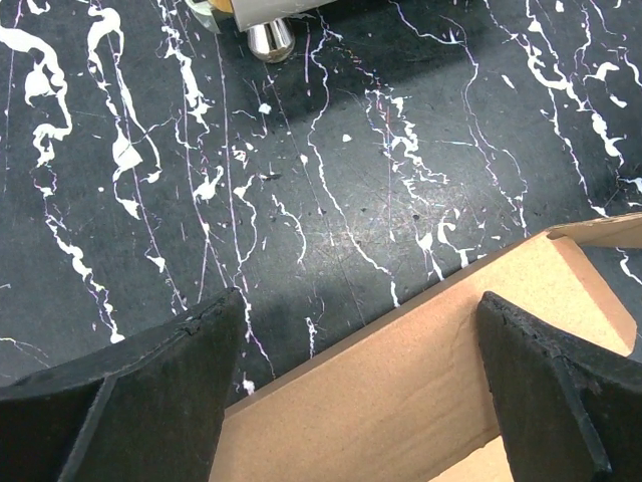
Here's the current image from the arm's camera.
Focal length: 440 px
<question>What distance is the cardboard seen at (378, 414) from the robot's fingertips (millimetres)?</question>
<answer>40</answer>
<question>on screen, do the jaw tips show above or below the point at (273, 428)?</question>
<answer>above</answer>
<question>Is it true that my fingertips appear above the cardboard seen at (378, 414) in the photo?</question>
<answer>yes</answer>
